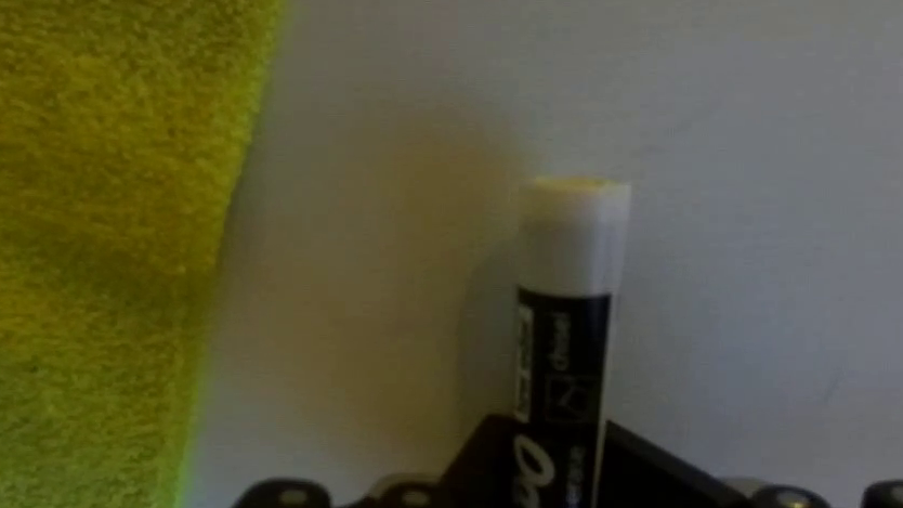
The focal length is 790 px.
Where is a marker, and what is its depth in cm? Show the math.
Position in the image: (573, 218)
Opposite edges: (515, 397), (601, 406)
Size in the image = √((601 - 515)² + (406 - 397)²) = 86 px
Real size ≈ 1.5 cm
Distance from the camera = focal length × real size / size in the image = 790 × 1.5 / 86 = 13.8 cm
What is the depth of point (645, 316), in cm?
16.3
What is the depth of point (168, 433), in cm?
17.6
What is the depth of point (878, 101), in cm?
14.6
